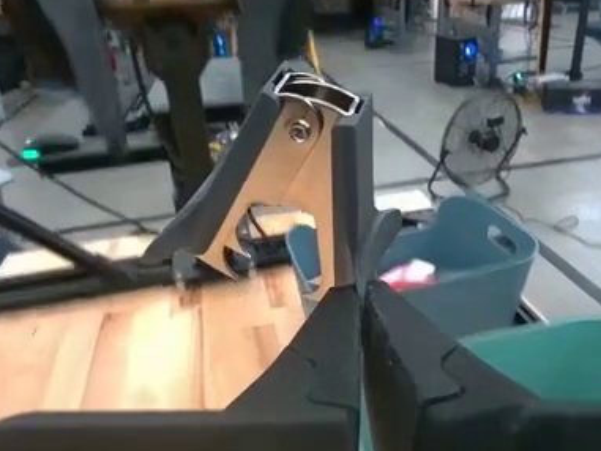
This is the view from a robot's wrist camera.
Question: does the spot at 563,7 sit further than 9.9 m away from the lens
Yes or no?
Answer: No.

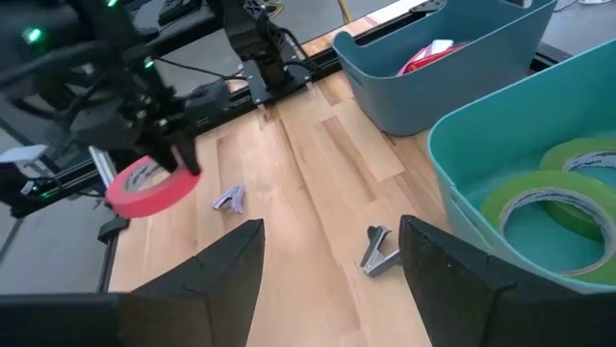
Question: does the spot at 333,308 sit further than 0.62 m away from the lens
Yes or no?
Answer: No.

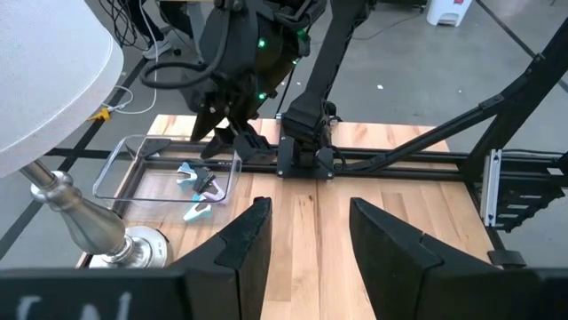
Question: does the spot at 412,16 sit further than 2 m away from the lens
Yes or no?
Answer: Yes.

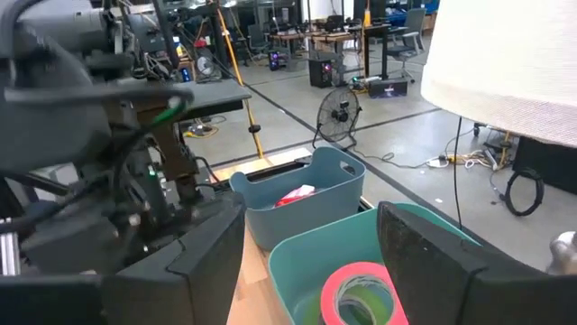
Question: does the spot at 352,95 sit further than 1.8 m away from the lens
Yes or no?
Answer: Yes.

